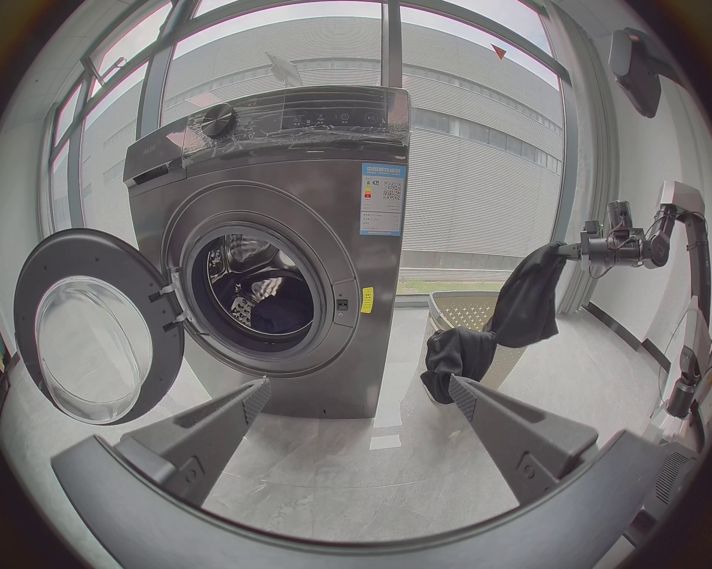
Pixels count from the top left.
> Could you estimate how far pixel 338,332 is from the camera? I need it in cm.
40.3 cm
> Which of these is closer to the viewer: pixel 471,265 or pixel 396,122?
pixel 396,122
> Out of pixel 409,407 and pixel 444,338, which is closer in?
pixel 444,338
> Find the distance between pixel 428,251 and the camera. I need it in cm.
118.4 cm
